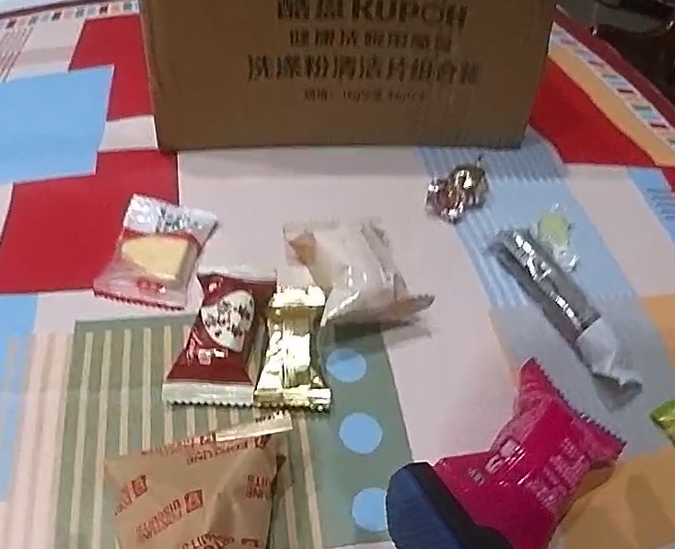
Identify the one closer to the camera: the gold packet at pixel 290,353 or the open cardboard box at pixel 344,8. gold packet
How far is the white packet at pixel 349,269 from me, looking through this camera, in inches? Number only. 9.2
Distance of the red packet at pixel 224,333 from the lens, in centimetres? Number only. 21.3
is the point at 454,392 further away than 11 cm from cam yes
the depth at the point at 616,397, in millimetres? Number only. 241
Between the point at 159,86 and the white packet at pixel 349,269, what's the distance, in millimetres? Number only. 143
